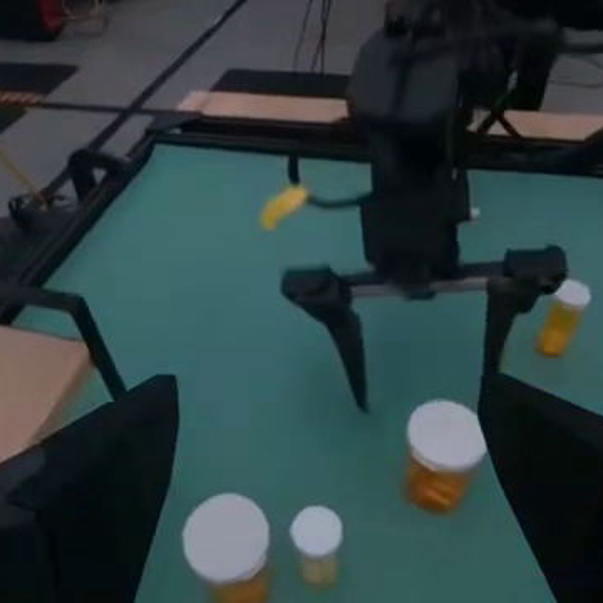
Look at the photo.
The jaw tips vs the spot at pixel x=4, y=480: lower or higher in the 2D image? higher
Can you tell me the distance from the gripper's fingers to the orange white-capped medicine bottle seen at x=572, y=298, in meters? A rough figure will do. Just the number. 0.35
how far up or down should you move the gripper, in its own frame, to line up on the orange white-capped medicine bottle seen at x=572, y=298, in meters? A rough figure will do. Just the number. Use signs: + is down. 0.07
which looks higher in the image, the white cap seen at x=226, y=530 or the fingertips the fingertips
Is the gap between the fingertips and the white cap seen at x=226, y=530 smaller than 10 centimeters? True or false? false
